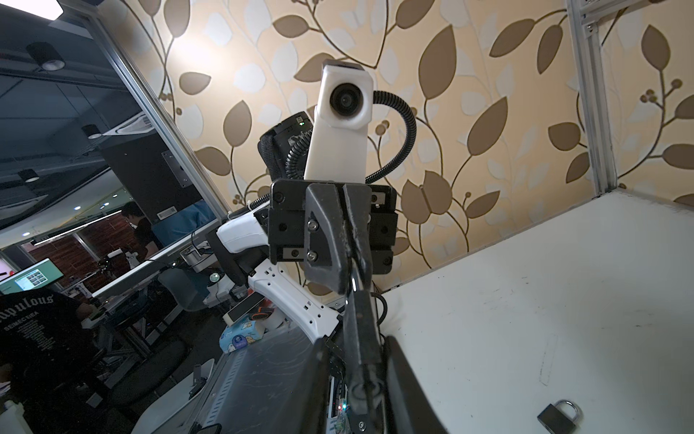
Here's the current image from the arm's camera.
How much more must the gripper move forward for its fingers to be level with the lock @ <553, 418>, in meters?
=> About 0.114 meters.
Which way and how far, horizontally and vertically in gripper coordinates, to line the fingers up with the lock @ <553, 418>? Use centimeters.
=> It's 27.4 centimeters to the right and 30.4 centimeters down in the gripper's frame.
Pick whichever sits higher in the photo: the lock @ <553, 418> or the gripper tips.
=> The gripper tips are higher in the photo.
